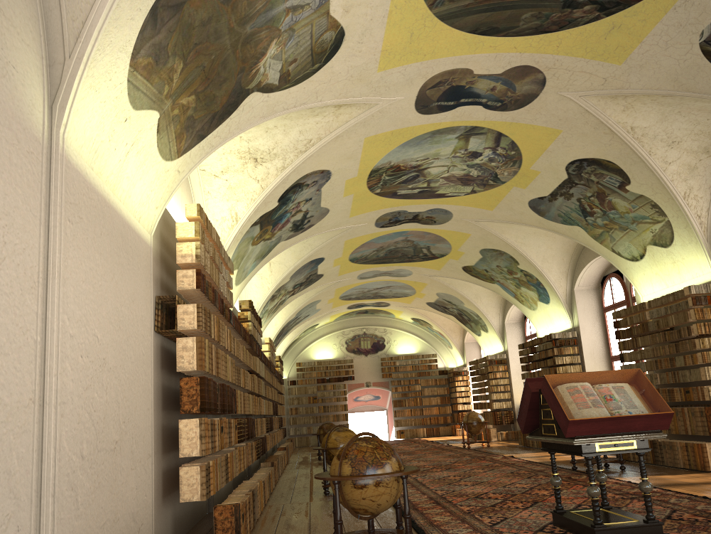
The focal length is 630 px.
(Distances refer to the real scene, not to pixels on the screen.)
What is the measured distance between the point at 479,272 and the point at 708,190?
1148cm

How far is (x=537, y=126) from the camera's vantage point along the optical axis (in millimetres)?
13435

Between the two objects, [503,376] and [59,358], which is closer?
[59,358]

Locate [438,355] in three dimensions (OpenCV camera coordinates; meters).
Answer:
(5.10, 5.45, 38.53)

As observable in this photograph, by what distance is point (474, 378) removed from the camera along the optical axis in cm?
3134

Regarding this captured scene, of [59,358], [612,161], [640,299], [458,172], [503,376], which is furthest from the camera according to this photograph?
[503,376]

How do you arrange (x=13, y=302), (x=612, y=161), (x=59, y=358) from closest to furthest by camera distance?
1. (x=13, y=302)
2. (x=59, y=358)
3. (x=612, y=161)

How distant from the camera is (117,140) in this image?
6570 mm

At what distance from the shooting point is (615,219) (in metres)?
15.9

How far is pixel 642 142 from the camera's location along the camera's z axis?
1299 cm

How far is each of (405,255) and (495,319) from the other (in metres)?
7.17

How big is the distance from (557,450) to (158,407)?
534 cm

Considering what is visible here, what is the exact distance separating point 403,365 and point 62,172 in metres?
33.4

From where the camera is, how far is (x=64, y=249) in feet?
17.4

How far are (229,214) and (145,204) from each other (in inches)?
194

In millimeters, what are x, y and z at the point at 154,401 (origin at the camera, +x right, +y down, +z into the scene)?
(-2700, 1804, 8418)

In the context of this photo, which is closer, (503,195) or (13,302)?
(13,302)

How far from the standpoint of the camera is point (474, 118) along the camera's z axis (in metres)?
13.2

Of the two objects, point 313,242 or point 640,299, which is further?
point 313,242

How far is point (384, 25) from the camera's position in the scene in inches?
367

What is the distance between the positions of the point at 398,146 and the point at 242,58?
646cm

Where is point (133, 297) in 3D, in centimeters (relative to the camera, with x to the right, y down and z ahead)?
(-260, 36, 738)

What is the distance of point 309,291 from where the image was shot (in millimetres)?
25756
